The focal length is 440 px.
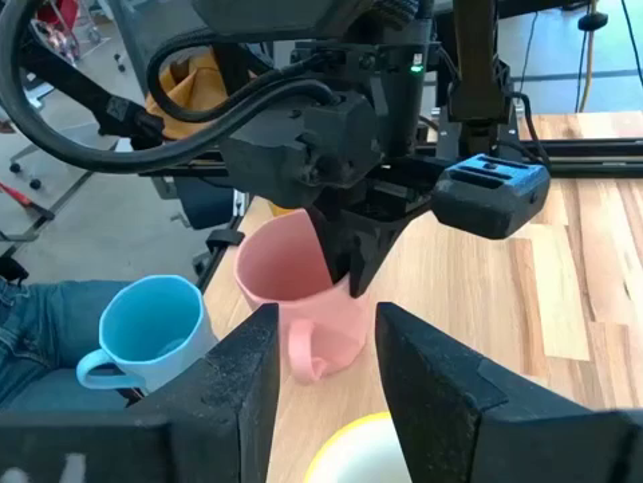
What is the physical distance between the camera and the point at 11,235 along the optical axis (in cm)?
214.0

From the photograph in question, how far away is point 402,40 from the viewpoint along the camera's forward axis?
193 millimetres

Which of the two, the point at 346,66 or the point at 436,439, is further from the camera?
the point at 346,66

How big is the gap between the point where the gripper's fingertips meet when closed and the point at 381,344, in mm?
15

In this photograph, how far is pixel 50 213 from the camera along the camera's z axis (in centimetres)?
223.0

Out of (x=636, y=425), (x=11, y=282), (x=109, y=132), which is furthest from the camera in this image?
(x=109, y=132)

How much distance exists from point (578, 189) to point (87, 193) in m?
2.418

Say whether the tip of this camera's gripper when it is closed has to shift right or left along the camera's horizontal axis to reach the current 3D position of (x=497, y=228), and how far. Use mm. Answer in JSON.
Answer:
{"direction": "right", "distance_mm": 69}

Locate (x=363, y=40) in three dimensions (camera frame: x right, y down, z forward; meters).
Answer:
(0.018, -0.088, 0.193)

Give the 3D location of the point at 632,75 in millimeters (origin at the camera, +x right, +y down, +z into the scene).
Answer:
(1559, -832, 2298)

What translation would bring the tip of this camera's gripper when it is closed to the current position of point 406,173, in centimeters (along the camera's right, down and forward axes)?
(4.0, -5.4, 11.4)

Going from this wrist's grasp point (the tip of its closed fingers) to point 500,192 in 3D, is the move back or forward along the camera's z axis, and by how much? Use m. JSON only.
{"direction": "forward", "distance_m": 0.068}

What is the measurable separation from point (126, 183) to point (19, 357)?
6.281ft

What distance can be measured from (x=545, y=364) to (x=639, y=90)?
2309mm

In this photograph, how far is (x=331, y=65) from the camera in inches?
7.75

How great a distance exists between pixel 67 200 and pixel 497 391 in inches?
107.13

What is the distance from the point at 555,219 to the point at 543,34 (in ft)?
8.889

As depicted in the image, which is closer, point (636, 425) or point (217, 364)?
point (636, 425)

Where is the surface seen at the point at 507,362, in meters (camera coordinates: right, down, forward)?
(0.195, 0.128, 0.471)

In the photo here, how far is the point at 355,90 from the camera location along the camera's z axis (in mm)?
194

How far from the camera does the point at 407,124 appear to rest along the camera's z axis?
209 millimetres

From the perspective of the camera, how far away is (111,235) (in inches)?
80.61

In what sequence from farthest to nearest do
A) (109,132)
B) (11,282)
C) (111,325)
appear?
1. (109,132)
2. (11,282)
3. (111,325)

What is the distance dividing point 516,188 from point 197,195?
3.791ft

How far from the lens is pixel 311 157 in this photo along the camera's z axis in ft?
0.567

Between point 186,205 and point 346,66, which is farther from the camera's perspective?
point 186,205

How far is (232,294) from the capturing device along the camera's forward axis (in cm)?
59.5
